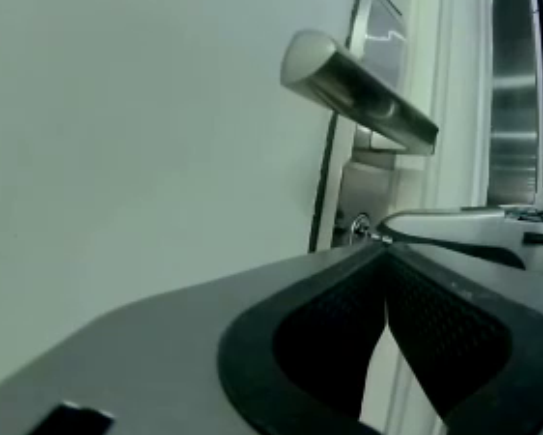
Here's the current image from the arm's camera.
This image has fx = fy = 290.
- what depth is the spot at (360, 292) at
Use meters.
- The spot at (360, 292) sits about 0.100 meters away.
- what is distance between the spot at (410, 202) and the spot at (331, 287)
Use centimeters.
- Roughly 17.2 centimeters in a straight line.
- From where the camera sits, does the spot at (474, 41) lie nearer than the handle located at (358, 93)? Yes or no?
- No
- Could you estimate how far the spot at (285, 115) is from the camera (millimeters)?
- 161 millimeters.
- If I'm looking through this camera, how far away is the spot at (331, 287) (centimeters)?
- Close to 8.9 centimeters.
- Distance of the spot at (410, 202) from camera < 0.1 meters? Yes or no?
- No
